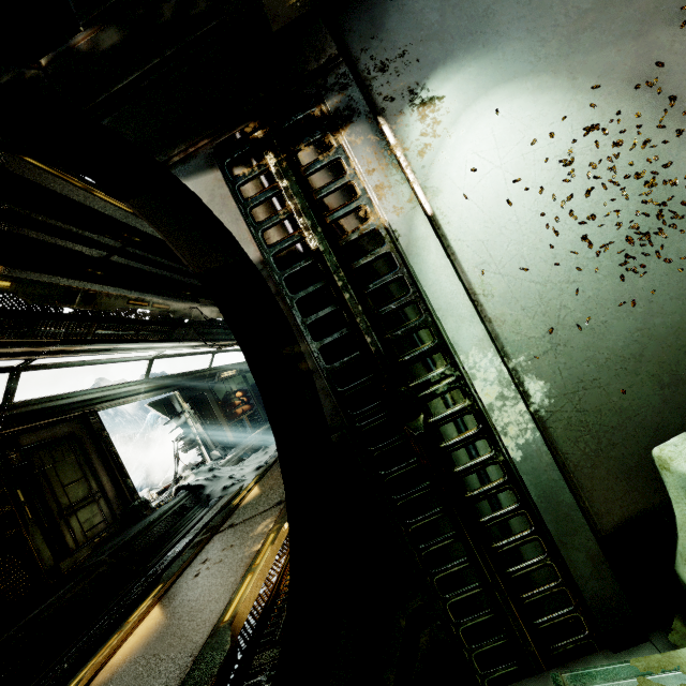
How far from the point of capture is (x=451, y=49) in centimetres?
152

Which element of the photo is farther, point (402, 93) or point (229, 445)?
point (229, 445)

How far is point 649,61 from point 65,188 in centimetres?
498

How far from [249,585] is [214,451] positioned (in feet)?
28.6

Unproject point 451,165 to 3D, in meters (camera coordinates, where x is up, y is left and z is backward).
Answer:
(0.79, -0.49, -1.53)

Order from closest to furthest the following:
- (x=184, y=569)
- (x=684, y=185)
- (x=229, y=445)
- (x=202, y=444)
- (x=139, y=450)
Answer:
(x=684, y=185) → (x=184, y=569) → (x=202, y=444) → (x=229, y=445) → (x=139, y=450)

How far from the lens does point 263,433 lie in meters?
13.5

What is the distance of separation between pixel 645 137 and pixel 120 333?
830cm

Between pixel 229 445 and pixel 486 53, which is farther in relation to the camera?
pixel 229 445

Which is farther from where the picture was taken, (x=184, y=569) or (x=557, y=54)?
(x=184, y=569)

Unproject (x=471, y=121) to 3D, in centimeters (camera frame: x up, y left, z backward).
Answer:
(98, -57, -152)

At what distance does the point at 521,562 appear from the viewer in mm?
1527

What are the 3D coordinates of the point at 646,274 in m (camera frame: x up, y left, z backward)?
(0.29, -1.29, -1.45)

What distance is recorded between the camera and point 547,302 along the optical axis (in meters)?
1.50

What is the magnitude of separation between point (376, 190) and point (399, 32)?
72 cm

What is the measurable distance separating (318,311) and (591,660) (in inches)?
76.0

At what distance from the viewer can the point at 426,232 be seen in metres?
1.52

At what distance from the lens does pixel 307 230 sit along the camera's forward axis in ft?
5.28

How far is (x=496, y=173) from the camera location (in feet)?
4.96

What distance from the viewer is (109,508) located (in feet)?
24.2

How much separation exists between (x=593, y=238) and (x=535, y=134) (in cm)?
52

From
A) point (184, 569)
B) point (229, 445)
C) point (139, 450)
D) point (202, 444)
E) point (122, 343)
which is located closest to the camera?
point (184, 569)

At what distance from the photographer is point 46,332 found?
5629 millimetres
